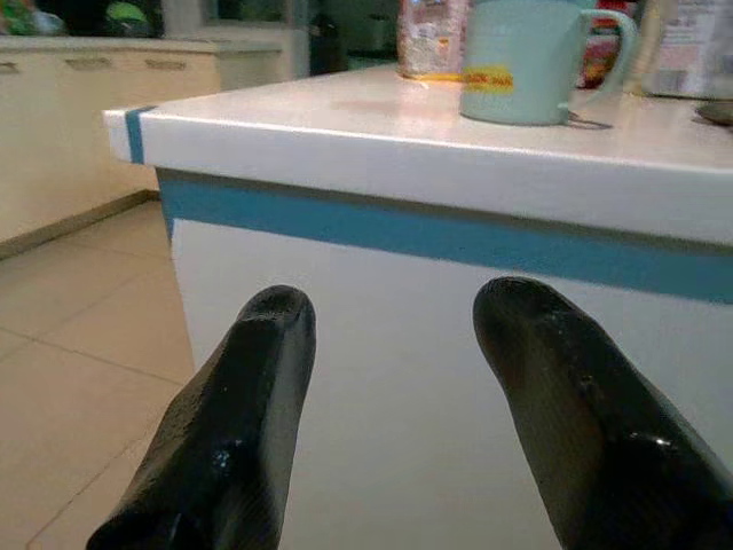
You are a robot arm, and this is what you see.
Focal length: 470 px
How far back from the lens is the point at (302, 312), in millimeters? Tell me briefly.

92 millimeters.

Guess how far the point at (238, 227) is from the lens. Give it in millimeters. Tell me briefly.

Estimated at 313 millimeters.

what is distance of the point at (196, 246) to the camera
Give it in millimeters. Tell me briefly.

Close to 335 millimeters.

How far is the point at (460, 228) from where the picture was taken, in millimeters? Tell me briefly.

Estimated at 261 millimeters.

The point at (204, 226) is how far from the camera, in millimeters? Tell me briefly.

Looks like 323 millimeters.

